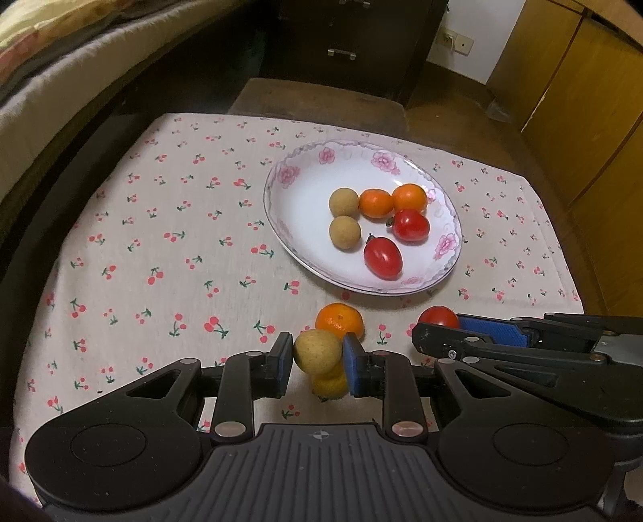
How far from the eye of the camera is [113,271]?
211 mm

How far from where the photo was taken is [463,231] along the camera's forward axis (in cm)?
30.7

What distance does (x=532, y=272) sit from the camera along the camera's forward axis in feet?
0.970

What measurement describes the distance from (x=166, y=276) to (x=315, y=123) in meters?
0.269

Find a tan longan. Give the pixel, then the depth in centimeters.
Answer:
(317, 351), 14.5 centimeters

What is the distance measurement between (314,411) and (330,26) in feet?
3.301

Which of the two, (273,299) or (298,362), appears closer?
(298,362)

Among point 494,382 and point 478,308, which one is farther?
point 478,308

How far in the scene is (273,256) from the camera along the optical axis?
9.82 inches

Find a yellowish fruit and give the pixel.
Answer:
(330, 384)

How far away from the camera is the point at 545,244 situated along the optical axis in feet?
1.059

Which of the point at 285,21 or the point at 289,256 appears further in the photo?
the point at 285,21

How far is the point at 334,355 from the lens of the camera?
5.75 inches

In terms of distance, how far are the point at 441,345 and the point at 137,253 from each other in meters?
0.241

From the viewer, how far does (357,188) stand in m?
0.303

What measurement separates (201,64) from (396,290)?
560 millimetres

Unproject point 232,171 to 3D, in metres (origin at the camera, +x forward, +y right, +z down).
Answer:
(0.297, -0.093, -0.106)

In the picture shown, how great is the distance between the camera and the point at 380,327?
236 millimetres

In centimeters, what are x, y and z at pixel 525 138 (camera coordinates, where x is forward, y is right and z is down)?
(84.9, 76.8, -49.6)
